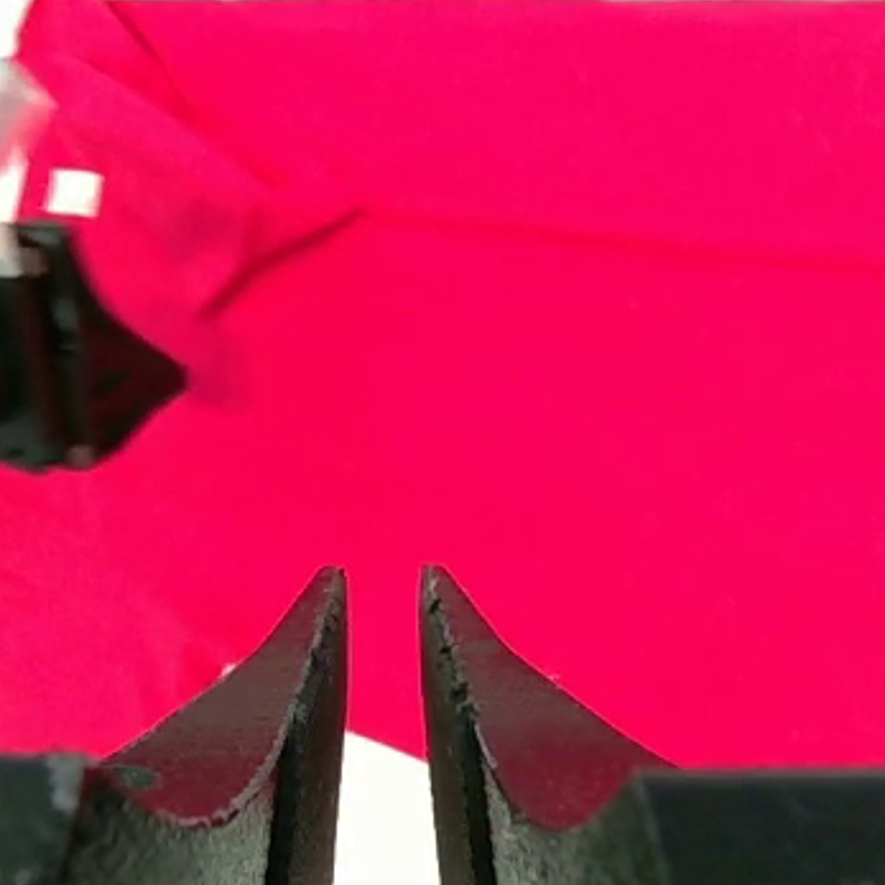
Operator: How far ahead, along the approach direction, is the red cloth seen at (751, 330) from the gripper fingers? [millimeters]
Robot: Roughly 210 millimeters.
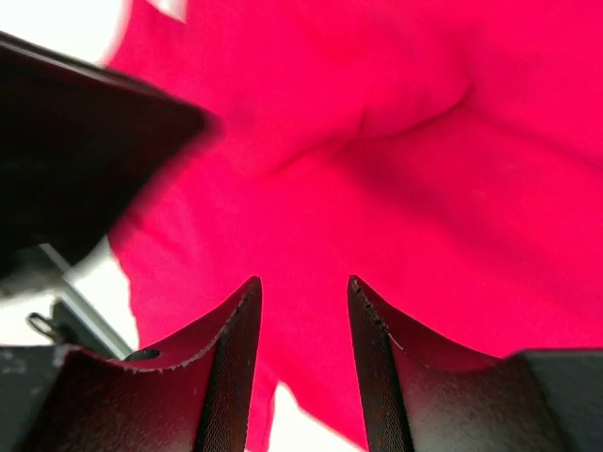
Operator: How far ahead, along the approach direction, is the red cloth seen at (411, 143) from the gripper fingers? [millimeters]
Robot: Roughly 73 millimeters.
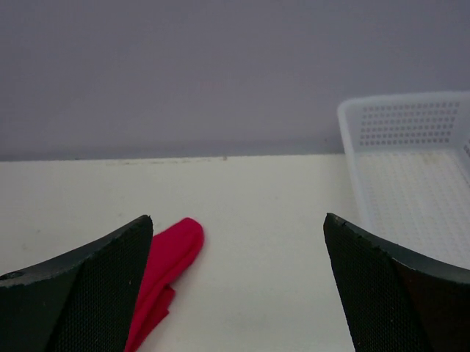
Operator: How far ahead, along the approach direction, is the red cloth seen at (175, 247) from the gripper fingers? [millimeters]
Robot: Roughly 127 millimeters.
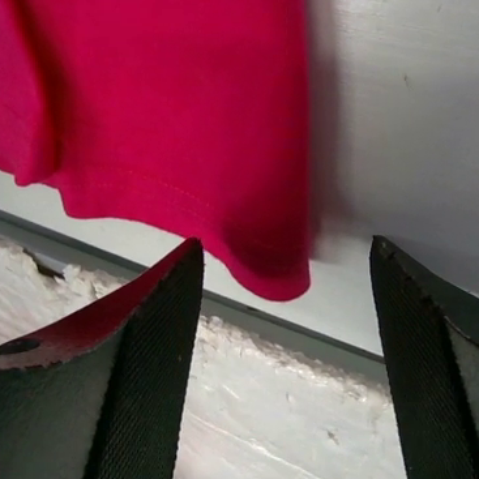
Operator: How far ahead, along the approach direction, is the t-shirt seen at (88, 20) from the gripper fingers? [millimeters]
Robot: Roughly 38 millimeters.
